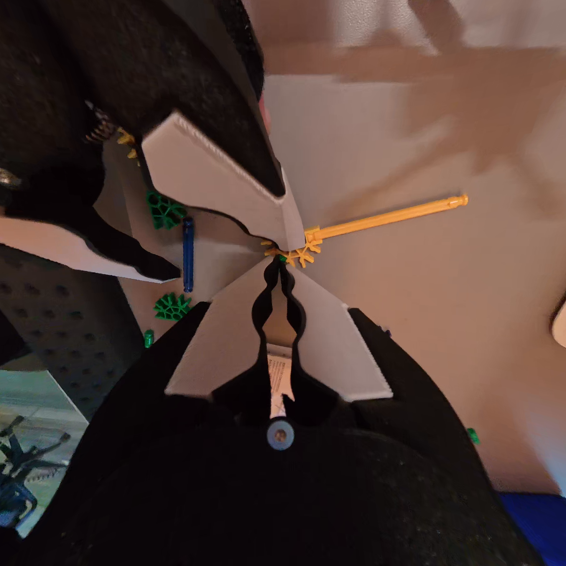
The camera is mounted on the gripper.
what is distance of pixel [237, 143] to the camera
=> roughly 5.9 centimetres
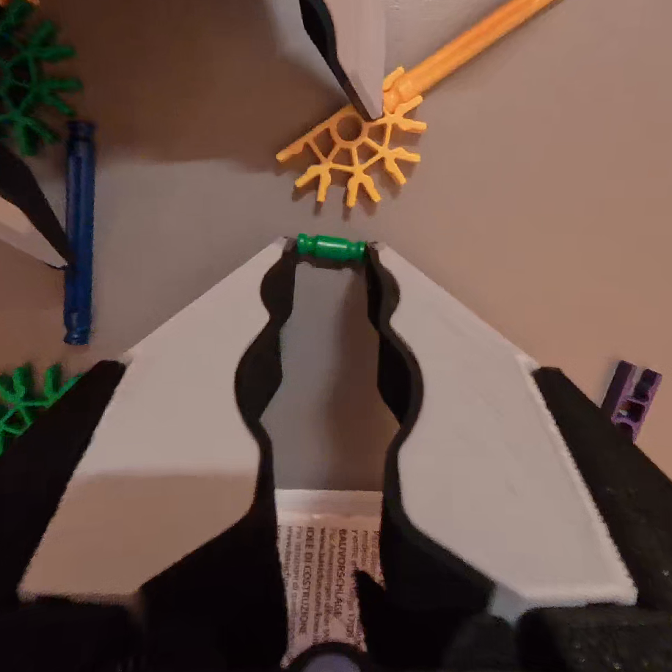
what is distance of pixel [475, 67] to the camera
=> roughly 14.7 centimetres
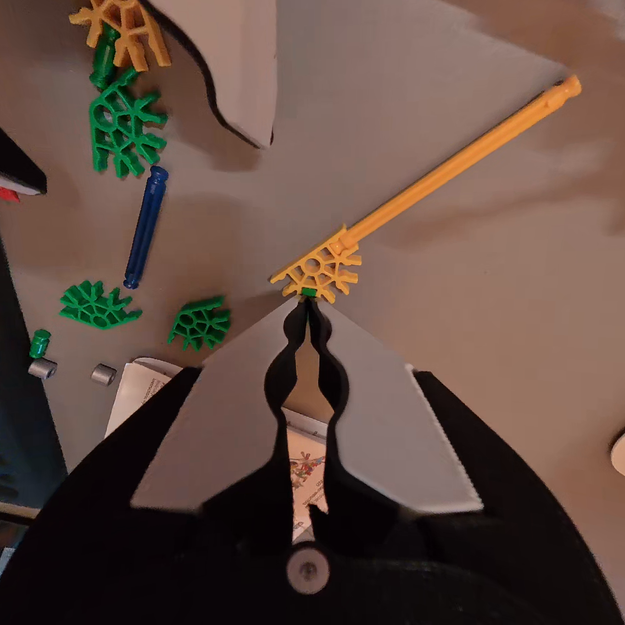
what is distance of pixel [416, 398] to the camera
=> roughly 8.4 centimetres
